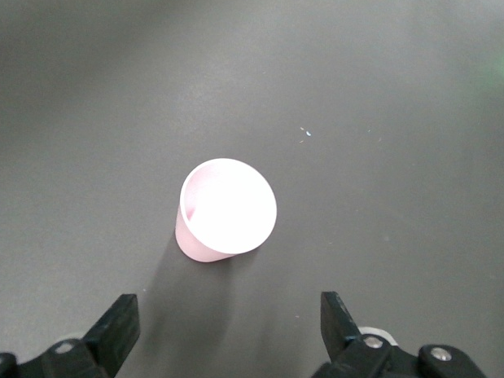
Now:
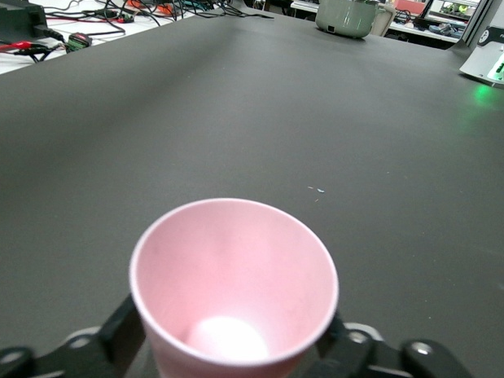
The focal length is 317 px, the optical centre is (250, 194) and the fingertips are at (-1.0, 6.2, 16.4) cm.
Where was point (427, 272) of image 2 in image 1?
[347, 217]
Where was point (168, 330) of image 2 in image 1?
[183, 210]
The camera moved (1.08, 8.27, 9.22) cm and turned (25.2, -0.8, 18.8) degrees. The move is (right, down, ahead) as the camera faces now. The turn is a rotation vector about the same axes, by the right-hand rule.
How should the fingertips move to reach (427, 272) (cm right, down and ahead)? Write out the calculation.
Same point in image 1: (347, 217)
Lens distortion: small
Without the rotation = (347, 217) rotated by (-25.2, 0.8, -18.8) degrees = (391, 329)
Shift in y = 329 - 272 = 57 px
Pixels from centre = 329 - 194 = 135 px
Depth = (focal length * move down - pixels from centre * move ahead) / shift = (317 * 8.27 - 135 * 9.22) / 57 = (2621.59 - 1244.7) / 57 = 1376.89 / 57 = 24.2 cm
Right of the camera ~ 13.7 cm
Down from the camera ~ 6.0 cm
From the fingertips = (right, down, depth) - fingertips = (13.7, 6.0, 24.2) - (-1.0, 6.2, 16.4) = (14.7, -0.2, 7.8) cm
Would closing now pinch that exact spot? no
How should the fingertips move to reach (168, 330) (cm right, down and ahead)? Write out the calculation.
Same point in image 1: (183, 210)
Lens distortion: small
Without the rotation = (183, 210) rotated by (-25.2, 0.8, -18.8) degrees = (213, 385)
Shift in y = 385 - 330 = 55 px
Pixels from centre = 385 - 194 = 191 px
Depth = (focal length * move down - pixels from centre * move ahead) / shift = (317 * 8.27 - 191 * 9.22) / 55 = (2621.59 - 1761.02) / 55 = 860.57 / 55 = 15.6 cm
Right of the camera = (x - centre x) * depth / focal length = (168 - 250) * 15.6 / 317 = -4.0 cm
Down from the camera = (y - centre y) * depth / focal length = (330 - 194) * 15.6 / 317 = 6.7 cm
From the fingertips = (right, down, depth) - fingertips = (-4.0, 6.7, 15.6) - (-1.0, 6.2, 16.4) = (-3.0, 0.5, -0.8) cm
Would closing now pinch that exact spot? maybe
